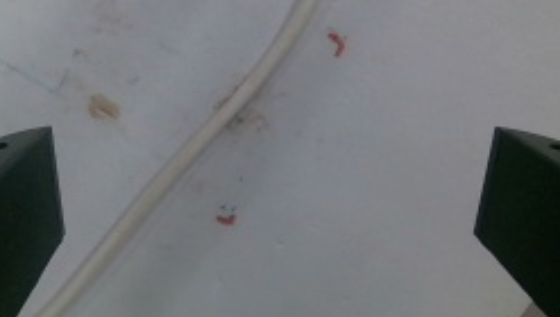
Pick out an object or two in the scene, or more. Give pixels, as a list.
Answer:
- cord [243,93]

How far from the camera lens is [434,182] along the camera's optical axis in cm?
23.7

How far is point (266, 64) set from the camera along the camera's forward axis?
225 millimetres

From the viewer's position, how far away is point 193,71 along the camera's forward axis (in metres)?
0.225

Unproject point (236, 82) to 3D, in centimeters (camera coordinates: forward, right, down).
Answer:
(22.7, -2.0, -3.5)

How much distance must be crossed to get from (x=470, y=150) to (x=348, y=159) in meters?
0.055

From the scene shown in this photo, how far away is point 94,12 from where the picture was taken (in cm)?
22.0

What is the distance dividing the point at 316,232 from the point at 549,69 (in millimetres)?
127

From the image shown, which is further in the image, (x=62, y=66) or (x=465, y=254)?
(x=465, y=254)

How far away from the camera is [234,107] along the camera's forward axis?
0.227 m

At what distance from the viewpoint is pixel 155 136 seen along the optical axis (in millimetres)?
229

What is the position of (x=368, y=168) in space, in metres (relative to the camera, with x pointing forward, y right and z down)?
(0.235, 0.040, 0.005)

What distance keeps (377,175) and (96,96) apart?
137 millimetres

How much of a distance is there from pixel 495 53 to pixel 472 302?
0.117m

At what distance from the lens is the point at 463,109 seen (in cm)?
23.3

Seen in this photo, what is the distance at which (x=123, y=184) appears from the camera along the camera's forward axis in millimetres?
232
